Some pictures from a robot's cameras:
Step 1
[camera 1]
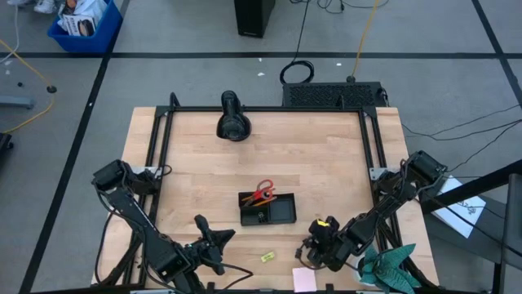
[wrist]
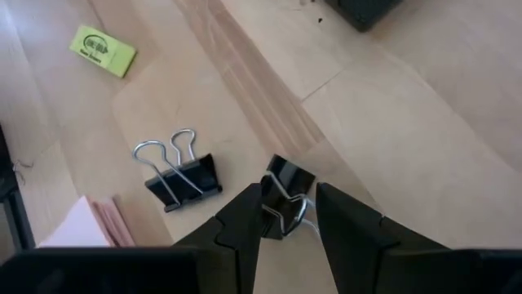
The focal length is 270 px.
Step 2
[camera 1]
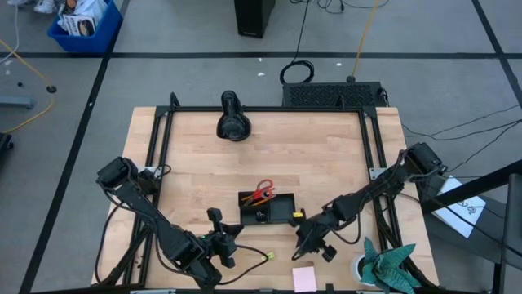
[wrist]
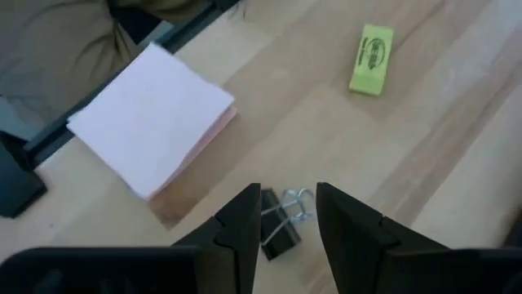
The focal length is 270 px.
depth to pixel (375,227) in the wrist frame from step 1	7 cm
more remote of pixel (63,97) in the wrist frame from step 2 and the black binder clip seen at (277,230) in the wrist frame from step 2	Pixel (63,97) in the wrist frame from step 2
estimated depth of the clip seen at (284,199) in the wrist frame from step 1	12 cm
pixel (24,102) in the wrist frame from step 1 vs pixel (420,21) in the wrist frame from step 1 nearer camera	Pixel (420,21) in the wrist frame from step 1
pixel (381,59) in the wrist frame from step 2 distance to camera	17 cm
